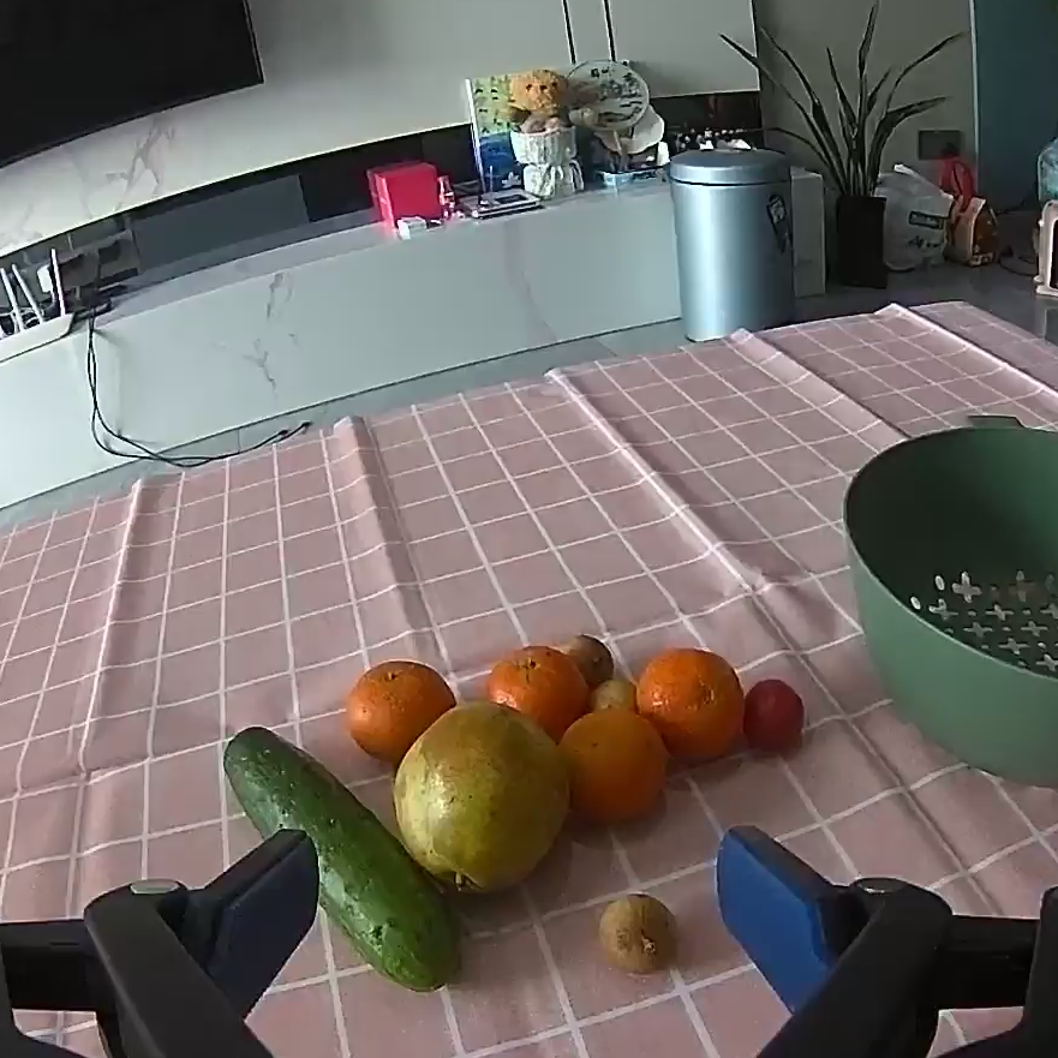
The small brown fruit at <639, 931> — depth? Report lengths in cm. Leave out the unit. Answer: 28.7
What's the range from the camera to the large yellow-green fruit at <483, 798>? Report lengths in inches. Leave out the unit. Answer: 11.8
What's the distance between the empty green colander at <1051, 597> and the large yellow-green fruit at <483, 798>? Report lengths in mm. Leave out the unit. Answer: 317
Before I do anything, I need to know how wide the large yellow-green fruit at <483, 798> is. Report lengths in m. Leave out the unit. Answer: 0.064
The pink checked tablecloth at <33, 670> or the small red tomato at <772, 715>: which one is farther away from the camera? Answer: pink checked tablecloth
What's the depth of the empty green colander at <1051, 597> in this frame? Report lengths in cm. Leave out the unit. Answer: 40.6
